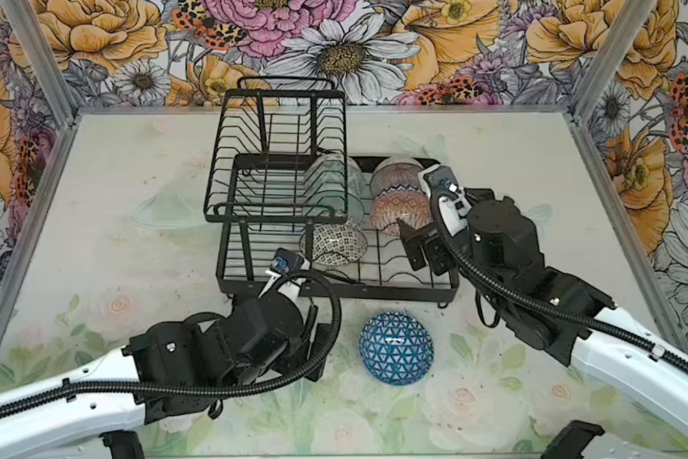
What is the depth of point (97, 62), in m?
1.180
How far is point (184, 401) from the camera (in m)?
0.505
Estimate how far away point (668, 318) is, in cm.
97.6
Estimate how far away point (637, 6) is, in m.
1.041
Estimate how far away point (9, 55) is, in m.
1.044
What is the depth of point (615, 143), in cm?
116.2
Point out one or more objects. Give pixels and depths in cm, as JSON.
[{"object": "green geometric pattern bowl", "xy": [339, 183], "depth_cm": 79.1}, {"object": "brown diamond pattern bowl", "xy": [340, 242], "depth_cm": 99.1}]
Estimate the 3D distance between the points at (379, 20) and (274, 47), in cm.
22.7
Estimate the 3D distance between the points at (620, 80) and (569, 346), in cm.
80.4
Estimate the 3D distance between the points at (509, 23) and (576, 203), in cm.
38.9
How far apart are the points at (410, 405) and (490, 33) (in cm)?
74.5
